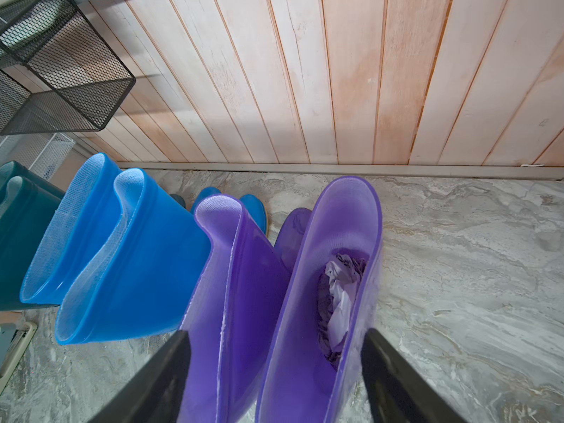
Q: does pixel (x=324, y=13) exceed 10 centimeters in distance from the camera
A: yes
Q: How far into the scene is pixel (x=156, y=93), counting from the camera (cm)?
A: 48.2 centimeters
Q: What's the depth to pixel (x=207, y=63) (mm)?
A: 398 millimeters
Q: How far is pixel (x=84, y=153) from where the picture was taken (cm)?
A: 72.2 centimeters
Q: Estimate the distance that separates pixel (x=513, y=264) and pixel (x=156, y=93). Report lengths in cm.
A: 67.7 centimeters
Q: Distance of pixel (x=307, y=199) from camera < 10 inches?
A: no
